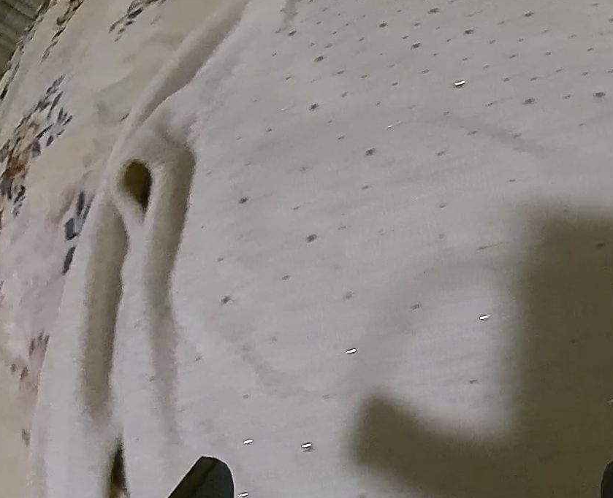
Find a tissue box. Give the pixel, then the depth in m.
Tissue box not visible.
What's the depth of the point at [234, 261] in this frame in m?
~0.225 m.
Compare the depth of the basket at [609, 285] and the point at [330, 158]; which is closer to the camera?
No basket visible.
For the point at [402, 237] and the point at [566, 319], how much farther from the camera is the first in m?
~0.044 m.
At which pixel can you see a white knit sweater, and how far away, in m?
[485, 141], 0.183 m
